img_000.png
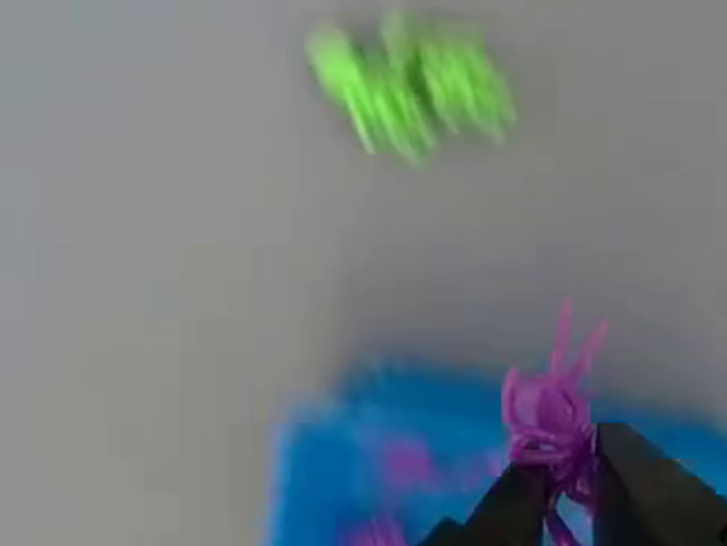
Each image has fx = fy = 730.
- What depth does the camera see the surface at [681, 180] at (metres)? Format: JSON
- {"result_m": 0.20}
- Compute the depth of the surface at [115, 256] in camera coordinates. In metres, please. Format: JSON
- {"result_m": 0.23}
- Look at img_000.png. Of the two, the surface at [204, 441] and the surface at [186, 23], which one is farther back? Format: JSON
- {"result": "surface at [204, 441]"}
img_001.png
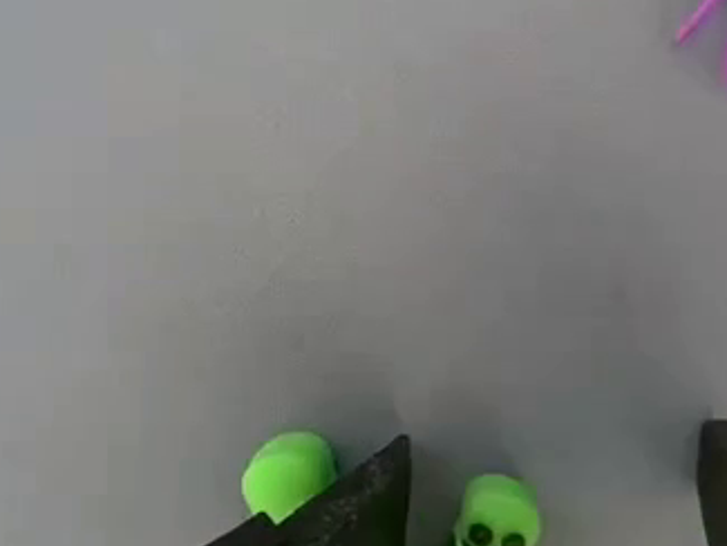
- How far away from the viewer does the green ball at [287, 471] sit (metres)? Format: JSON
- {"result_m": 0.10}
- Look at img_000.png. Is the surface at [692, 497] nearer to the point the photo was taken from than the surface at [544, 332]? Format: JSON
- {"result": true}
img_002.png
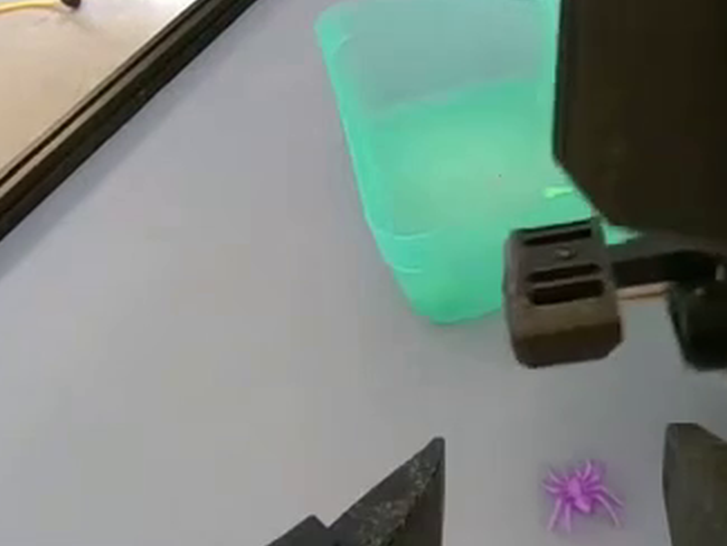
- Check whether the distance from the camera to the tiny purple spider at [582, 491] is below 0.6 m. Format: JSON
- {"result": true}
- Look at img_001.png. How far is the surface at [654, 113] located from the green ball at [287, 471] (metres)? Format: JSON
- {"result_m": 0.07}
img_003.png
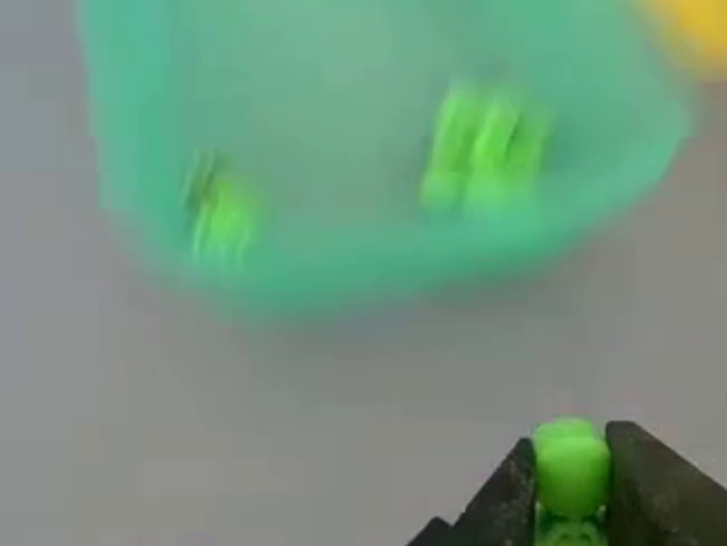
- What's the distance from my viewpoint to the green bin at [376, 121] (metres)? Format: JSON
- {"result_m": 0.23}
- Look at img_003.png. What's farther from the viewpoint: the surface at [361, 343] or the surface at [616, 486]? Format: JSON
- {"result": "surface at [361, 343]"}
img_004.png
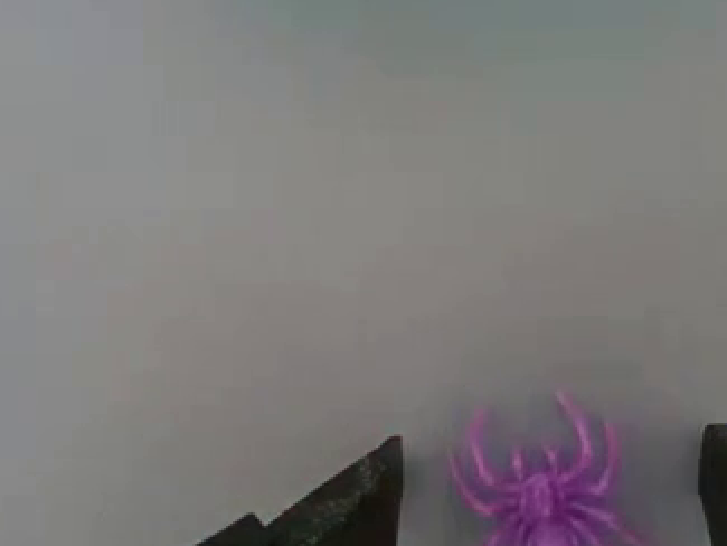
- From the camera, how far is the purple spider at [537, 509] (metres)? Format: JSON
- {"result_m": 0.10}
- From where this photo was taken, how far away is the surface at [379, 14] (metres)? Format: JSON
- {"result_m": 0.12}
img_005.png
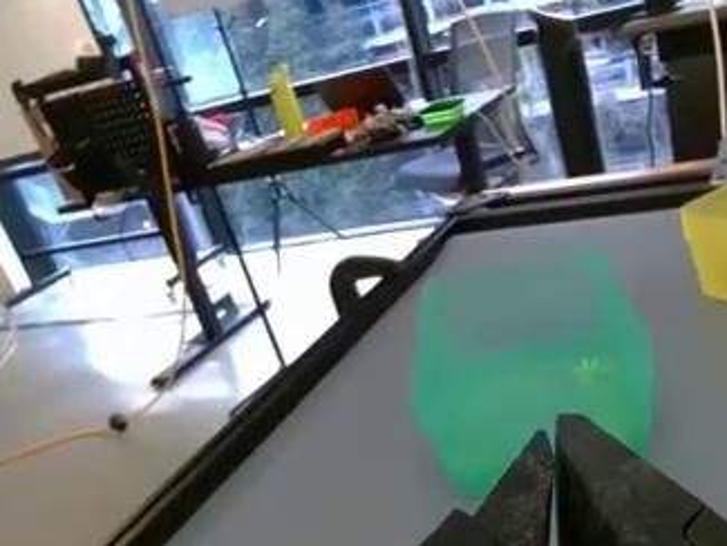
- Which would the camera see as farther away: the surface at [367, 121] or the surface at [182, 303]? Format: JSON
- {"result": "surface at [182, 303]"}
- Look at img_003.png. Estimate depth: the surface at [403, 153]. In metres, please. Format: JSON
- {"result_m": 0.23}
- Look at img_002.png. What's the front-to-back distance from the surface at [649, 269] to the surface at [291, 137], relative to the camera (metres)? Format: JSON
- {"result_m": 0.25}
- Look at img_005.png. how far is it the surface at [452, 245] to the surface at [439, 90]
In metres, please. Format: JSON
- {"result_m": 2.69}
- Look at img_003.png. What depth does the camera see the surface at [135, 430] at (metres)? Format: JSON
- {"result_m": 0.19}
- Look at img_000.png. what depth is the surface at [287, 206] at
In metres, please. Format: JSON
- {"result_m": 0.22}
